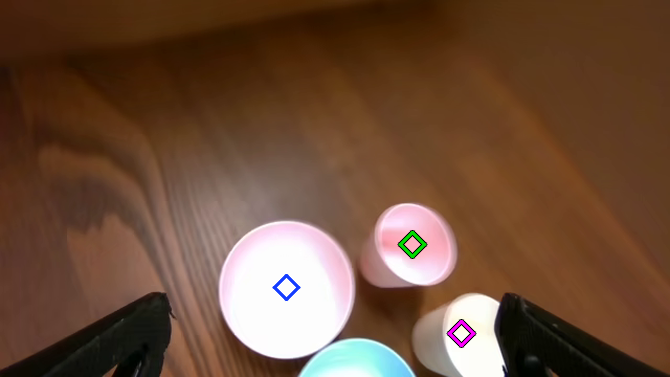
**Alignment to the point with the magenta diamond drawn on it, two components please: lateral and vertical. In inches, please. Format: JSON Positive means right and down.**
{"right_in": 4.2, "down_in": 6.5}

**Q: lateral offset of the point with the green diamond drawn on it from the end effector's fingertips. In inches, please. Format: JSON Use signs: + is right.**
{"right_in": 3.2}

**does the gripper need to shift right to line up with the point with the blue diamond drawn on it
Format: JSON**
{"value": false}

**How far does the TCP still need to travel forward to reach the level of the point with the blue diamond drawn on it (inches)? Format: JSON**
{"value_in": 7.6}

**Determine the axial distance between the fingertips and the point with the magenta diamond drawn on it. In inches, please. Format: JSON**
{"value_in": 5.3}

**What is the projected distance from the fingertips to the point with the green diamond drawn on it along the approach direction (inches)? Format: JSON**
{"value_in": 9.1}

